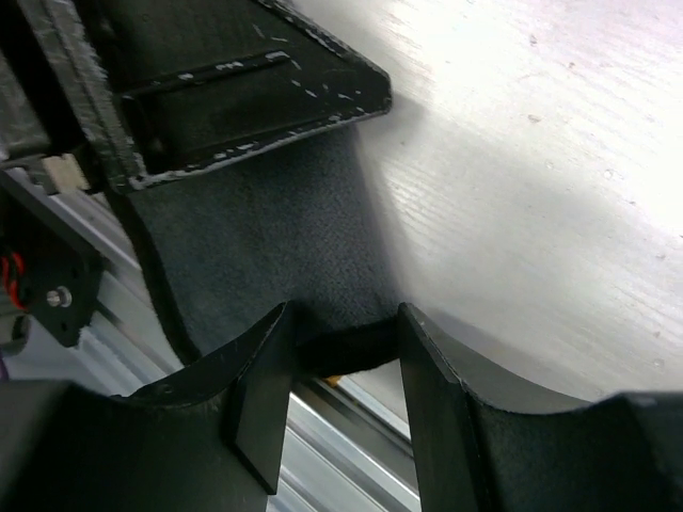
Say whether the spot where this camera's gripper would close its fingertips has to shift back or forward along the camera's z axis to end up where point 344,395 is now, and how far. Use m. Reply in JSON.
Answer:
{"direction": "forward", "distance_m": 0.038}

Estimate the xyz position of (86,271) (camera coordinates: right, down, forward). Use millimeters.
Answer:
(-150, 5, 237)

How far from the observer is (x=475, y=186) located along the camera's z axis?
14.6cm

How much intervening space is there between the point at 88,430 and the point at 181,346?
0.574 ft

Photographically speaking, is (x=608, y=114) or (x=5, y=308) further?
(x=5, y=308)

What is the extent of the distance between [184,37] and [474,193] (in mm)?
101

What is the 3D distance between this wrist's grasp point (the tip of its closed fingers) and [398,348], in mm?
24

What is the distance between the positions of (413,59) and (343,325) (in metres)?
0.100

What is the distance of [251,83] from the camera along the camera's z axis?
118 mm

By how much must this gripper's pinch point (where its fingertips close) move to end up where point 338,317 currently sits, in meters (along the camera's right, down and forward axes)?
(-0.003, 0.003, 0.012)

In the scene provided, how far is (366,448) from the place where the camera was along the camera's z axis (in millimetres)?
185

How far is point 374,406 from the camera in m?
0.182

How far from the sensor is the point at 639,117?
0.122 m

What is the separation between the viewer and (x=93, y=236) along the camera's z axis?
24.5 centimetres

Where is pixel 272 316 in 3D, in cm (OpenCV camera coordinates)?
(-2.3, 1.6, 12.8)

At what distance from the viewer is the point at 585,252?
13.4cm

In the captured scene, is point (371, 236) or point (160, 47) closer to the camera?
point (160, 47)

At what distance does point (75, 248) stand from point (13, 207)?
0.059 meters

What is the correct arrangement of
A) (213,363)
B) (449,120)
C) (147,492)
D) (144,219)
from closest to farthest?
(147,492), (213,363), (449,120), (144,219)

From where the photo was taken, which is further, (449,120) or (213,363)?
(449,120)

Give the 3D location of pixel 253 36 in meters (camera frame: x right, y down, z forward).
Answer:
(-0.027, -0.062, 0.115)

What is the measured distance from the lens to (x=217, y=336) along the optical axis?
0.635 ft

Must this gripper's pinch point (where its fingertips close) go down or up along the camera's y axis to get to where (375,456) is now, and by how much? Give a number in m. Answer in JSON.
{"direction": "down", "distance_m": 0.067}

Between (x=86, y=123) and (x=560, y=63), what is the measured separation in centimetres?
13.4

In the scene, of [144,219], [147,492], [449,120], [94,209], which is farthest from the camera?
[94,209]

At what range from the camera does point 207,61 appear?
0.112 meters

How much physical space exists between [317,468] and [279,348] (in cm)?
11.4
